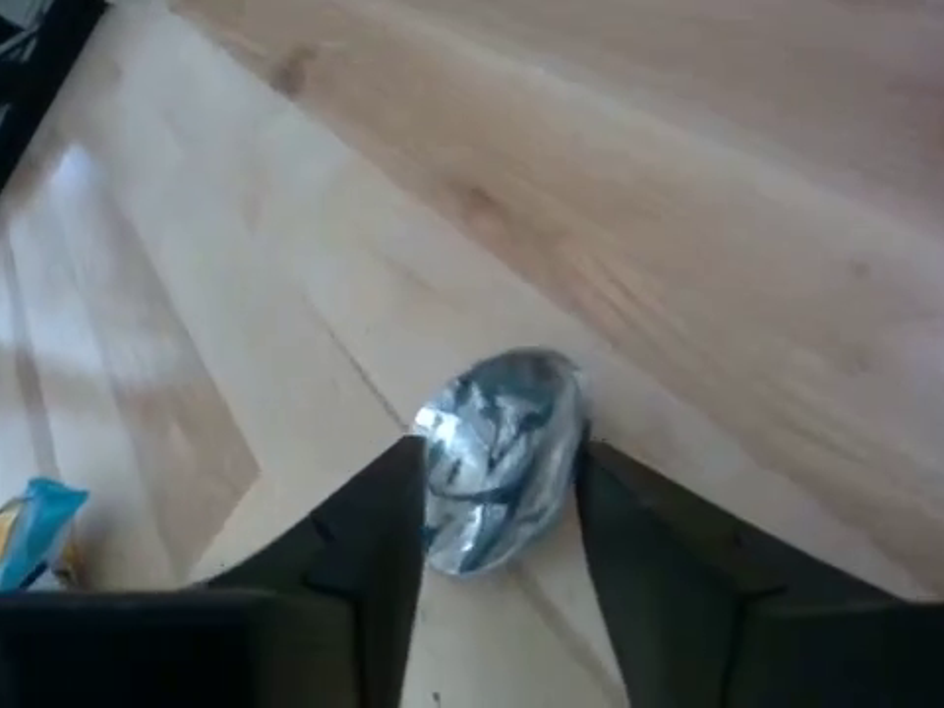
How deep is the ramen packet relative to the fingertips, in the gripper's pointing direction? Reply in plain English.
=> Roughly 6.5 centimeters ahead of the tips.
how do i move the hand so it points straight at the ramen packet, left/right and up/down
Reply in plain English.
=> Move 14.4 centimeters left and 7.0 centimeters down to align with the ramen packet.
